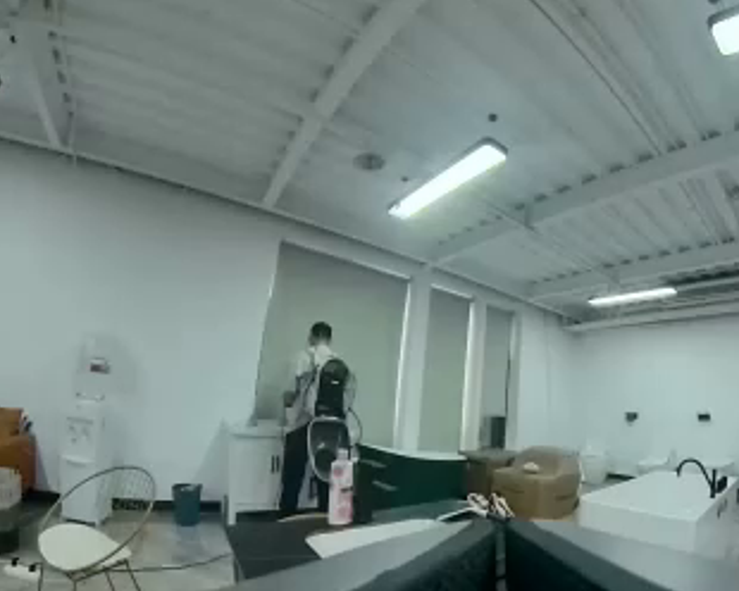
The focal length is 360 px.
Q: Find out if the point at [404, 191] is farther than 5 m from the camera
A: nope
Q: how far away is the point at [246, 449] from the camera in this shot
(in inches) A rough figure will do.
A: 108
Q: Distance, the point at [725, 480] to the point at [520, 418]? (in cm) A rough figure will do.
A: 316
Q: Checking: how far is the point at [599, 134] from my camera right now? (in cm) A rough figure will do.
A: 194
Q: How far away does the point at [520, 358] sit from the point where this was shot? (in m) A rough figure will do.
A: 4.78
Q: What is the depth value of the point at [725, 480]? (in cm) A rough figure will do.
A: 146
